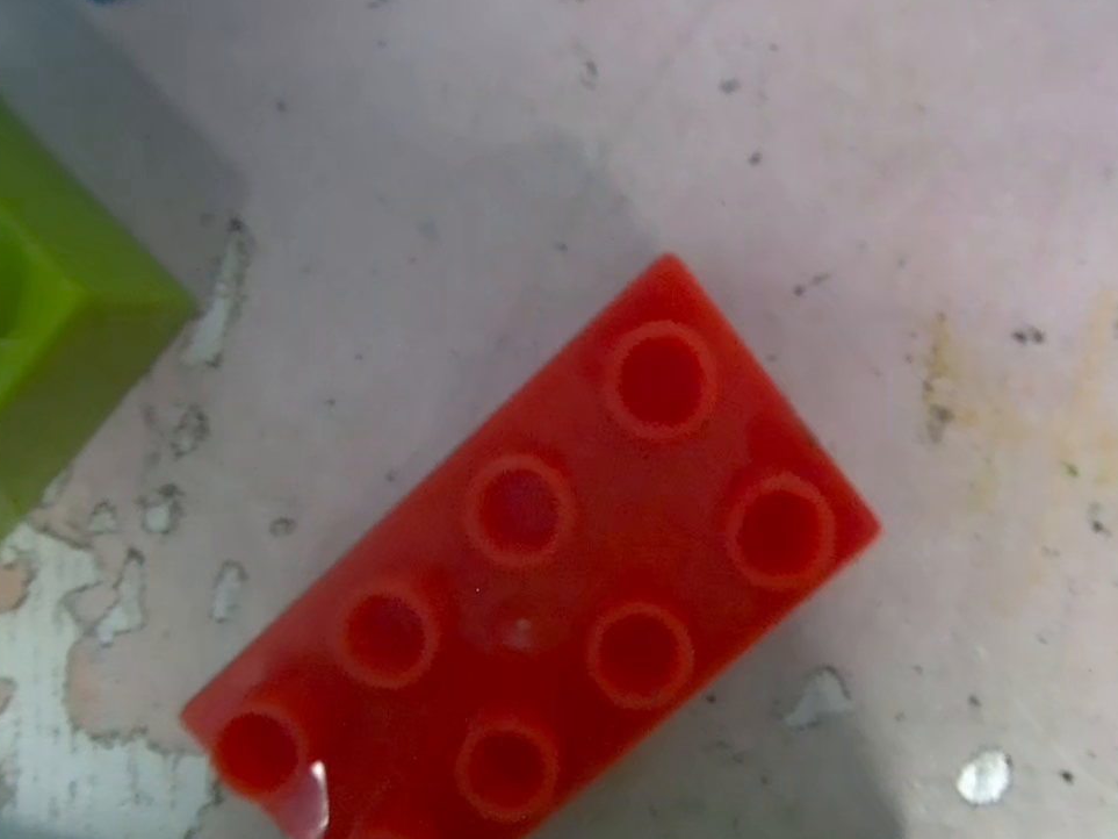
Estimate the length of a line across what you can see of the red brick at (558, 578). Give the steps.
Physical span ≈ 6.0 cm
Edges: (276, 822), (778, 390)
Span in pixels = √((778 − 276)² + (822 − 390)²) = 662 px
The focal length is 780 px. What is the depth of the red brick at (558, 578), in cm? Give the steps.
Depth = focal length × physical span / span in pixels = 780 × 6.0 / 662 = 7.1 cm
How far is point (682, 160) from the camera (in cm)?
8.3
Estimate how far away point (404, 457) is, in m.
0.088
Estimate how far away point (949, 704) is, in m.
0.093
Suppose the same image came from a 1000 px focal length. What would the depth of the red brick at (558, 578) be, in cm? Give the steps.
Depth = focal length × physical span / span in pixels = 1000 × 6.0 / 662 = 9.1 cm
